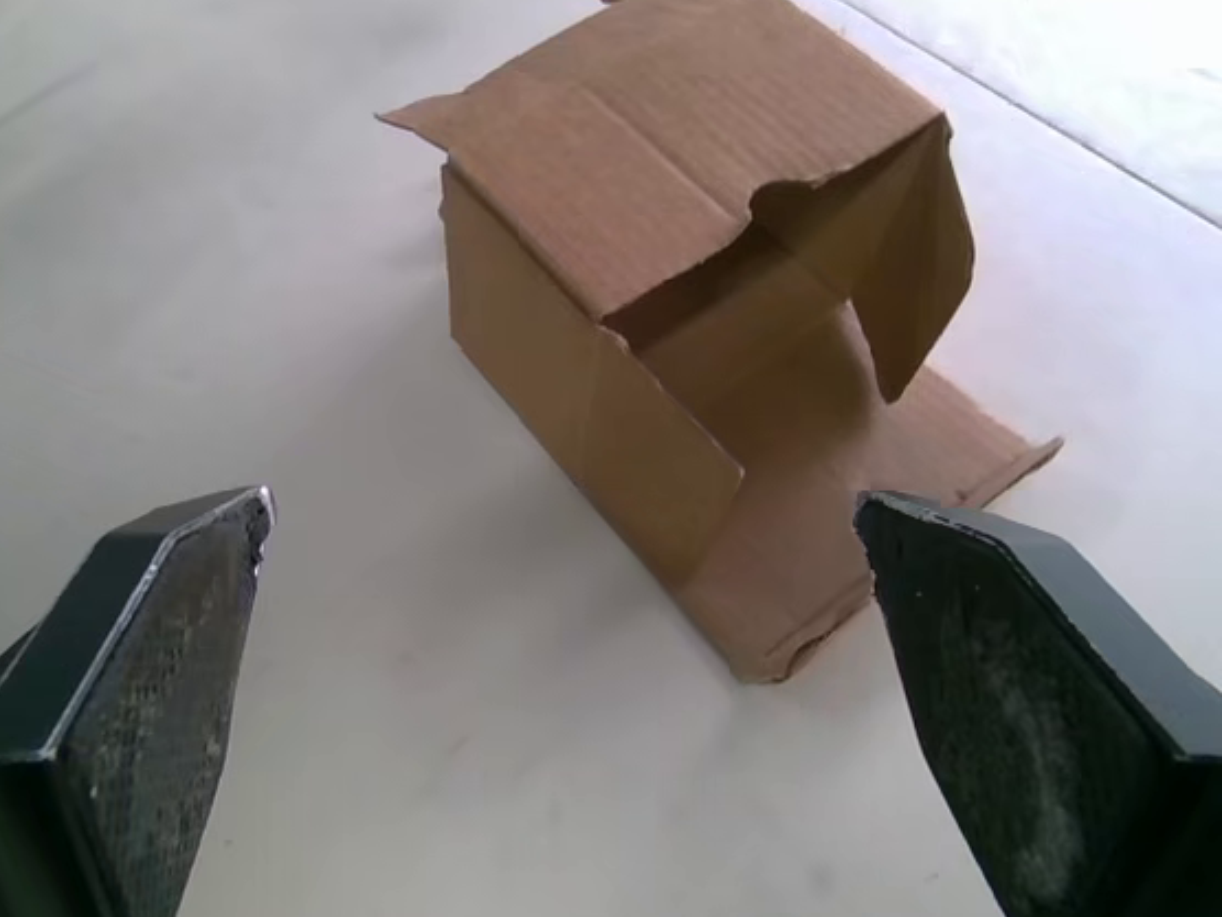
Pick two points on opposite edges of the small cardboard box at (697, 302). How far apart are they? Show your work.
Real span: about 12.3 cm
Edge pixels: (538, 436), (933, 106)
Apparent span = sqrt((933 - 538)^2 + (436 - 106)^2) = 515 px
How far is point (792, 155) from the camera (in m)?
0.20
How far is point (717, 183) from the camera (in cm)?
19.4
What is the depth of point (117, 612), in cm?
6.6
